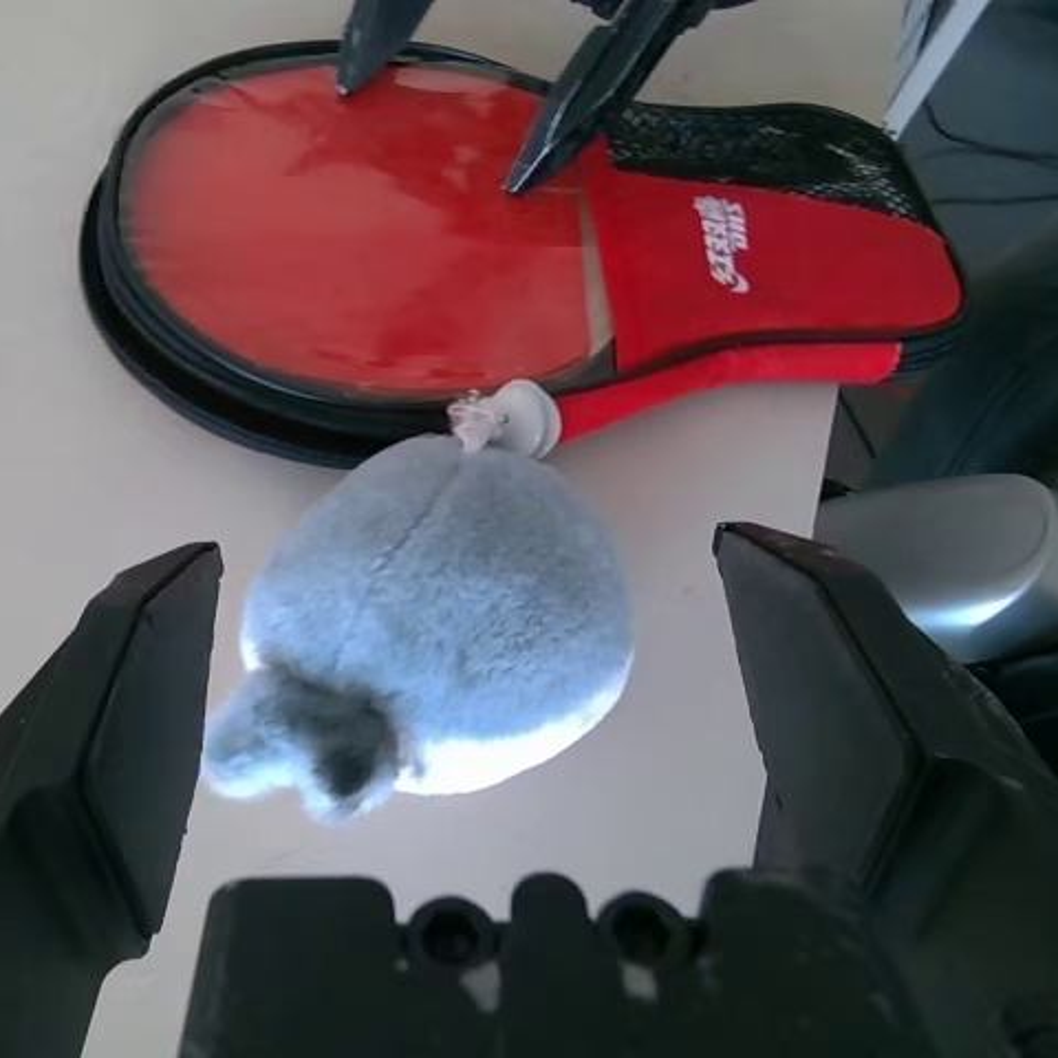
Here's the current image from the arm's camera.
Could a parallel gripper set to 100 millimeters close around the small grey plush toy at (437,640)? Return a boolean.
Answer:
true
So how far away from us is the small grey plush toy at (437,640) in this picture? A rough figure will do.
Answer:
Depth: 0.16 meters.
